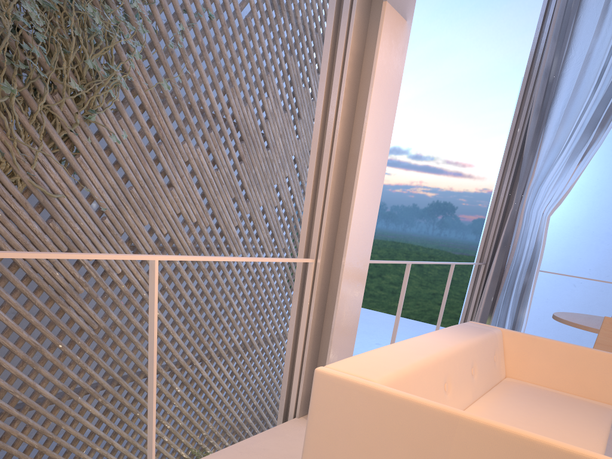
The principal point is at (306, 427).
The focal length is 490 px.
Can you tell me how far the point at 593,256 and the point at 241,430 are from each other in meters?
6.67

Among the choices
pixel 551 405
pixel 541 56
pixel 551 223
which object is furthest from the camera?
pixel 551 223

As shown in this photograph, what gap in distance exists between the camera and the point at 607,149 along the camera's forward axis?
7.31m

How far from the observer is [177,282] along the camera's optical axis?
3051 mm

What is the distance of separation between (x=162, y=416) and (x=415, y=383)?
2717 millimetres

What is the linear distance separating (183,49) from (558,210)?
24.0 feet

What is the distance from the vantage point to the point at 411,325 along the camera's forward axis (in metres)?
11.5

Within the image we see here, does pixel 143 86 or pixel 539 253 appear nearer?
pixel 143 86

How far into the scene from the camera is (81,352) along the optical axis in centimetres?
265

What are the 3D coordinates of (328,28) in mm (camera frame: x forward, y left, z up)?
(1210, -55, 980)

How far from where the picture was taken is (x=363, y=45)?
4.05 feet

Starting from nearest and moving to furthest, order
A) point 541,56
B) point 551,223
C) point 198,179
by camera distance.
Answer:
1. point 541,56
2. point 198,179
3. point 551,223

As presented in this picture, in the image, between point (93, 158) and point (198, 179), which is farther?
point (198, 179)

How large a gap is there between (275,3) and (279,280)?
1763mm

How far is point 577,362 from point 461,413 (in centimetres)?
96

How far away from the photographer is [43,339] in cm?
242

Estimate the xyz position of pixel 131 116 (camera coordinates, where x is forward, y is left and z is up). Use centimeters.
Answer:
(250, 89, 158)

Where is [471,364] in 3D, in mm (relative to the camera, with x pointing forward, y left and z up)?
(1300, -437, 165)

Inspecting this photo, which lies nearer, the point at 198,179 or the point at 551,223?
the point at 198,179

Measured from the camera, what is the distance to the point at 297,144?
12.4 feet

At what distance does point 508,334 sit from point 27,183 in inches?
80.0

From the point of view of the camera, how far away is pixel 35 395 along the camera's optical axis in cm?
247

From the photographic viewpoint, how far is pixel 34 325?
90.4 inches
